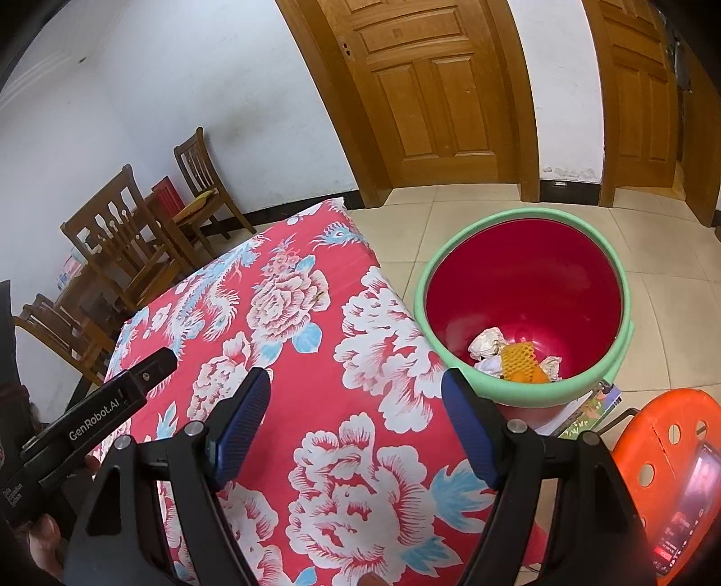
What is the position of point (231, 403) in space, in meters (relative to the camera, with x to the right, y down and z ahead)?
(-0.045, 0.037, 0.086)

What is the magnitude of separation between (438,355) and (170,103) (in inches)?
91.49

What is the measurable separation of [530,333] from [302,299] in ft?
1.310

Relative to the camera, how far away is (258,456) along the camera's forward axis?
19.3 cm

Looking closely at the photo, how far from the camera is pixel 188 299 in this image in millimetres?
428

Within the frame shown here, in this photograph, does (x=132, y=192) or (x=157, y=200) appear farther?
(x=157, y=200)

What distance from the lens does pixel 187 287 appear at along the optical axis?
0.466 metres

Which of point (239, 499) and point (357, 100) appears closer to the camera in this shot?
point (239, 499)

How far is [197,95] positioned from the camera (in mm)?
1224

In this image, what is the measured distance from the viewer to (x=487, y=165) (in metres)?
1.284

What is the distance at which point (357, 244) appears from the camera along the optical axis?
0.352 metres

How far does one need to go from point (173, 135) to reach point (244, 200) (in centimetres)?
86.0

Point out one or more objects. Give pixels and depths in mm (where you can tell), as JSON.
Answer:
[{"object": "orange foam net", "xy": [522, 359]}, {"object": "trash bin", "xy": [525, 311], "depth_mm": 411}]

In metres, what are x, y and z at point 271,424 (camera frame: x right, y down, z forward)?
(-0.074, 0.108, 0.212)

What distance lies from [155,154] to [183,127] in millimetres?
566

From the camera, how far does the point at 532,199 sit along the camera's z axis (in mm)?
1124

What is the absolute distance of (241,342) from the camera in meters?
0.297

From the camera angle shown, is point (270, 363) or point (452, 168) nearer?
point (270, 363)
